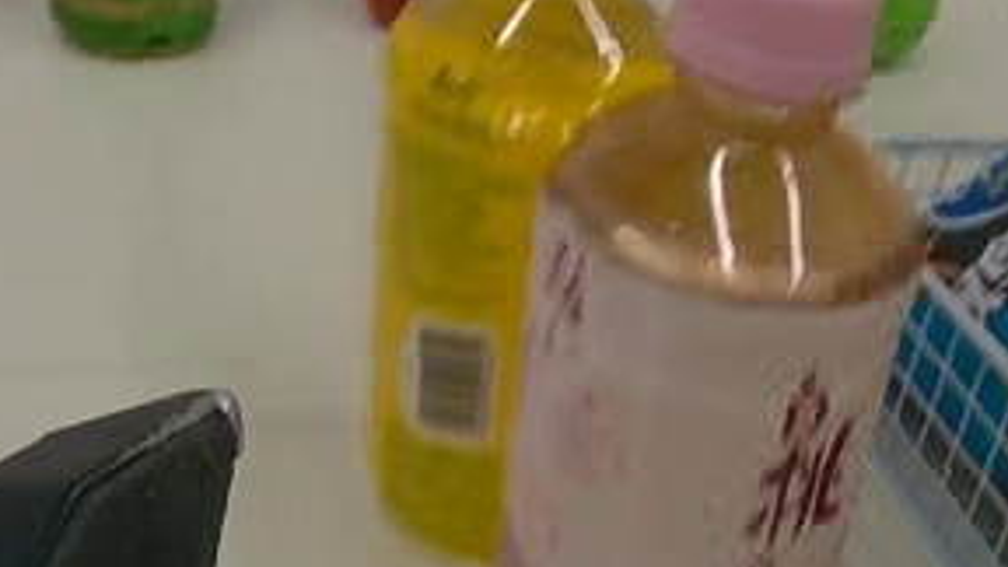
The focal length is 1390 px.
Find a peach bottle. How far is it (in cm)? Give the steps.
Location: (705, 407)
Opposite edges: (525, 329), (884, 389)
Span in pixels = √((884 − 525)² + (389 − 329)²) = 364 px
Real span ≈ 5.8 cm
Depth = focal length × real span / span in pixels = 1390 × 5.8 / 364 = 22.1 cm
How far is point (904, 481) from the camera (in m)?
0.34
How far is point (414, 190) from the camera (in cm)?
26.3
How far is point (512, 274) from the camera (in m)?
0.26
